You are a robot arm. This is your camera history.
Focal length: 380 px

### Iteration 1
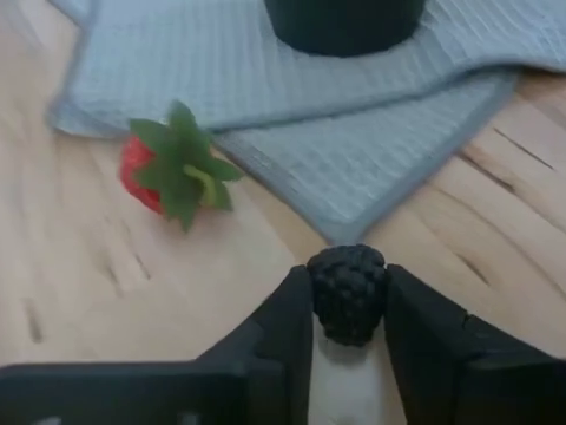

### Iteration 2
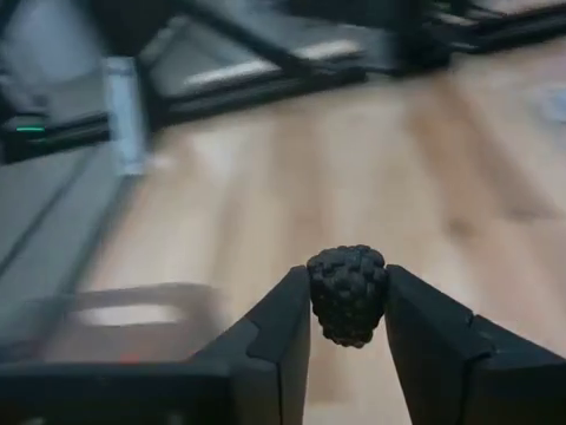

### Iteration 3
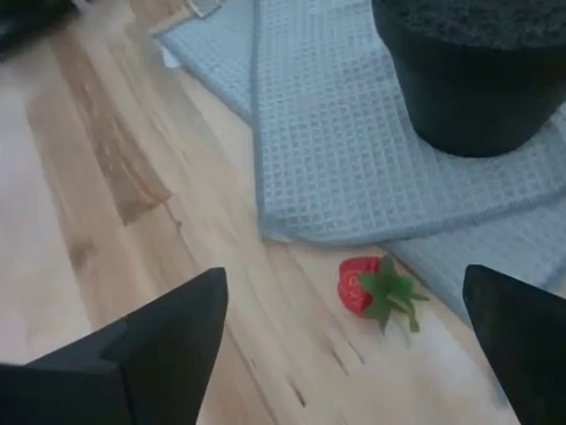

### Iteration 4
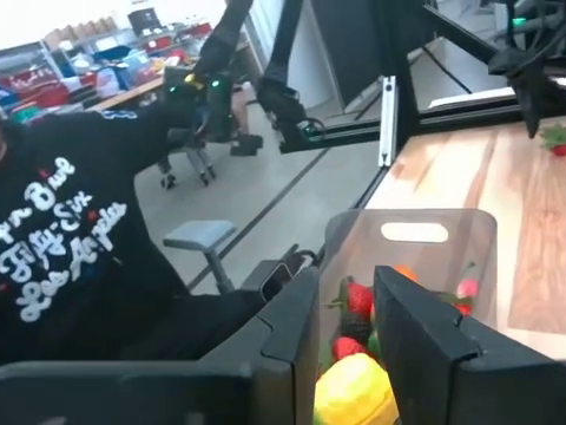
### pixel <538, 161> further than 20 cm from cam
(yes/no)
yes

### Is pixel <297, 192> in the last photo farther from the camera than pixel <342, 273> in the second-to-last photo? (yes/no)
yes

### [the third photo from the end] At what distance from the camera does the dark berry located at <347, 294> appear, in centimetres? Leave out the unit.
9.6

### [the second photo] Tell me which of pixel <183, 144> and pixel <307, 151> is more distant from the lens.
pixel <183, 144>

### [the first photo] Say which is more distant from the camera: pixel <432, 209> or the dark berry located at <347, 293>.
pixel <432, 209>

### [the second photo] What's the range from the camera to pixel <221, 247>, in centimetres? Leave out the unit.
34.1

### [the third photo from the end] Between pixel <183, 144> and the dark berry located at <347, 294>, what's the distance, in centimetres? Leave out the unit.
44.9

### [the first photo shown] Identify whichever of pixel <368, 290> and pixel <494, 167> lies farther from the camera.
pixel <494, 167>

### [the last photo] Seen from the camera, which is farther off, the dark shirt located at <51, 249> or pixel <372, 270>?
dark shirt located at <51, 249>

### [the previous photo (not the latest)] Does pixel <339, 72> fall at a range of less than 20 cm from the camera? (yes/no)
no

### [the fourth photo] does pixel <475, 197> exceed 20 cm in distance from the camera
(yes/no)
yes

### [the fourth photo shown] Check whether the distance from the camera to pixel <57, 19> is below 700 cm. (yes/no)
yes

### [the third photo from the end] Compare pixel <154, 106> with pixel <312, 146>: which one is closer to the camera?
pixel <312, 146>

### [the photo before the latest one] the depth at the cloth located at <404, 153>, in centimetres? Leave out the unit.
23.2

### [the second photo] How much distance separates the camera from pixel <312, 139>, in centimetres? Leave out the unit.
42.7

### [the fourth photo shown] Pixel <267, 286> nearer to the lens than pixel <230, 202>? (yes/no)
yes

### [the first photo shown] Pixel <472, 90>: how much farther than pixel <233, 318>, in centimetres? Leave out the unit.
4.1

